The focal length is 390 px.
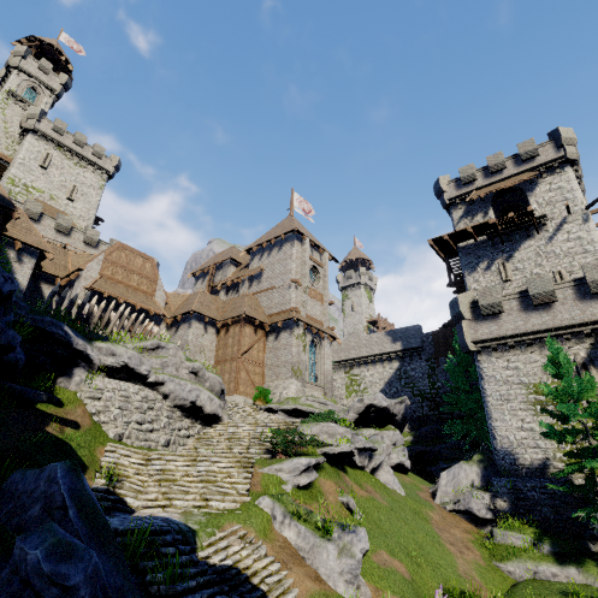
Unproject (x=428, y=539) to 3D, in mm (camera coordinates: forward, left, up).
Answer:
(18287, -5864, -10872)

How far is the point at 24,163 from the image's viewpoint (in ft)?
140

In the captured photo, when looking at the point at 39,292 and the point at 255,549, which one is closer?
the point at 255,549

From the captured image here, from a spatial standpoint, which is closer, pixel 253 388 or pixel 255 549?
pixel 255 549

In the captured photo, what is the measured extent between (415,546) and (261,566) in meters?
9.22

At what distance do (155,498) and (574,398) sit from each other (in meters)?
19.0

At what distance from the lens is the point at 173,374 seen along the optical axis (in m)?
19.9

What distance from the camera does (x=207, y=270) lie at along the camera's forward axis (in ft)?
142

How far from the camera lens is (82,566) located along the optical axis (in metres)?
5.43

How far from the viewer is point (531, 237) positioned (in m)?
32.1

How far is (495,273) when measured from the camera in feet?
108

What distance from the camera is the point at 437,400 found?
131 ft

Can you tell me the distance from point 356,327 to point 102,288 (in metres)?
56.4

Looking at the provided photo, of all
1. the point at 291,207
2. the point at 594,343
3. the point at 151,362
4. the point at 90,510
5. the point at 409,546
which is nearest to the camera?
the point at 90,510

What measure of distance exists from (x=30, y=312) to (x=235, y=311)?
20.3 metres

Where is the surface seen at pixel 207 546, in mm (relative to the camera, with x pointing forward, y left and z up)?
(10474, 2438, -6514)

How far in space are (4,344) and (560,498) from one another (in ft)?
84.9

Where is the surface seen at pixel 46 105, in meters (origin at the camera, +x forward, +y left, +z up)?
(48.87, 33.61, 25.79)

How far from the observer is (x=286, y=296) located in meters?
34.6

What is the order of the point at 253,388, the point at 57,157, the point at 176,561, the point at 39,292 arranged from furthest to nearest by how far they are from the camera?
the point at 57,157
the point at 253,388
the point at 39,292
the point at 176,561

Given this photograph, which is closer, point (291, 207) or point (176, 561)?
point (176, 561)

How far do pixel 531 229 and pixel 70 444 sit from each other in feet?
114

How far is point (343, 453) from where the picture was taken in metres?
18.7
